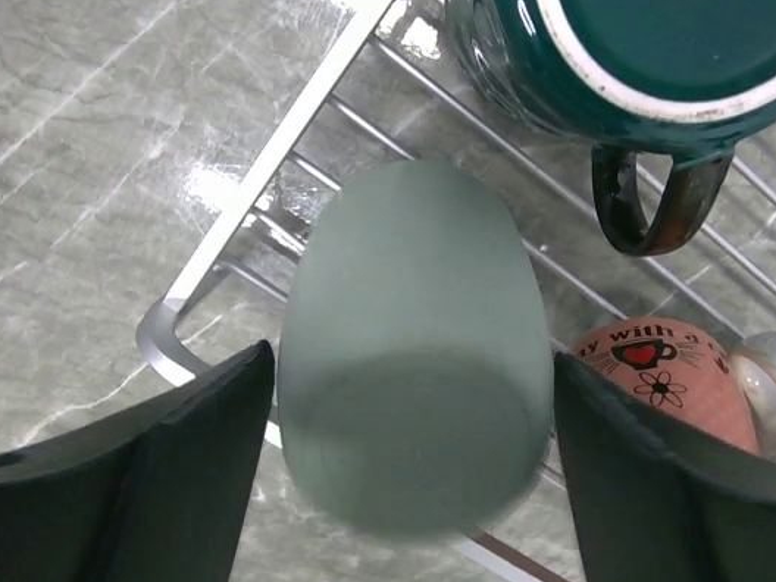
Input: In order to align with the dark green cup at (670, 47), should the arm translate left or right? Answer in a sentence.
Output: For alignment with the dark green cup at (670, 47), the direction of travel is right.
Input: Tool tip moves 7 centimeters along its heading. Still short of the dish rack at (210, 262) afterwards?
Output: No
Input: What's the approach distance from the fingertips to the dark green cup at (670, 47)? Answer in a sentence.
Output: Measured along the approach axis, the fingertips are short of the dark green cup at (670, 47) by 2.7 centimeters.
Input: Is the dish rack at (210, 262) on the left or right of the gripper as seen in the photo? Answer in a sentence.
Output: The lateral correction needed for the dish rack at (210, 262) is to the left.
